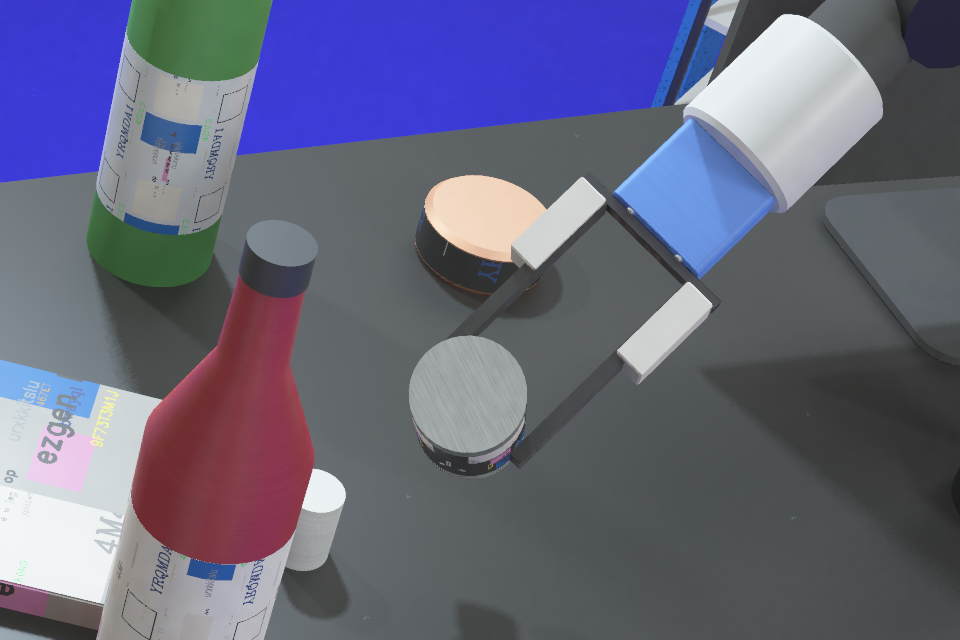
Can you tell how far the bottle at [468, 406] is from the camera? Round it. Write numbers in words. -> one hundred thirteen centimetres
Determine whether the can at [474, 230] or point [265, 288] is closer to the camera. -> point [265, 288]
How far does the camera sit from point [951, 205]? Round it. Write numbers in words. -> one hundred sixty-nine centimetres
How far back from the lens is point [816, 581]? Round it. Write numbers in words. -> one hundred thirty-seven centimetres
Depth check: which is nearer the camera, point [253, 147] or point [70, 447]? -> point [70, 447]
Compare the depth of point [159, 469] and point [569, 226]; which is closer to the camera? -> point [159, 469]
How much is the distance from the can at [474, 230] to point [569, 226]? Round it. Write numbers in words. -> twenty-nine centimetres
